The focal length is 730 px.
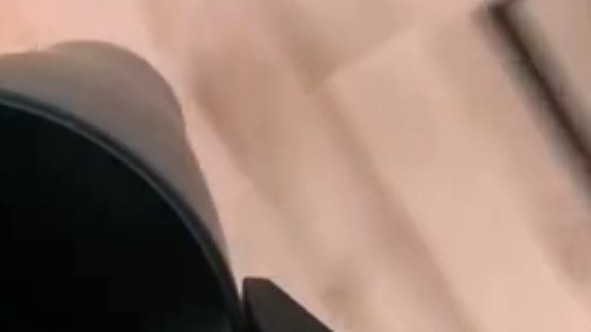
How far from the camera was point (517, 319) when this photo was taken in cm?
32.3

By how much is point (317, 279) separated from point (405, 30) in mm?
112

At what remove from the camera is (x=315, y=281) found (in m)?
0.326

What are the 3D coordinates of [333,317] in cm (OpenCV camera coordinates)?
(1.5, 6.7, 32.8)

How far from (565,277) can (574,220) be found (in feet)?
0.078

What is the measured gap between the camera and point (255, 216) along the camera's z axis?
324 mm

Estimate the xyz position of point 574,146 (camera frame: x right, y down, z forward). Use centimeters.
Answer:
(10.8, -0.7, 31.1)

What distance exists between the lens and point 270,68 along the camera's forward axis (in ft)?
1.031

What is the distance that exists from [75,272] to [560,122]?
21.7 cm

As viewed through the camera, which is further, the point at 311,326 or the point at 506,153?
the point at 506,153

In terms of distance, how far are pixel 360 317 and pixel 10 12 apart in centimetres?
20.9

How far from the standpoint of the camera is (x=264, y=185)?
32.2 cm

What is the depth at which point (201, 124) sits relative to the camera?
12.57 inches

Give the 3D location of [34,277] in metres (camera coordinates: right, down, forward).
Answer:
(-0.060, 0.025, 0.159)

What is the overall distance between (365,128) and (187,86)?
7.8cm

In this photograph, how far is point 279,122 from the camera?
317 millimetres

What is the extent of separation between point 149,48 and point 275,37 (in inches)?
2.18

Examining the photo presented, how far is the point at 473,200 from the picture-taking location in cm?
31.7

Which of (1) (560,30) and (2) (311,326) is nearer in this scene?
(2) (311,326)

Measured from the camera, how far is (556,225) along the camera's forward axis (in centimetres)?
31.6
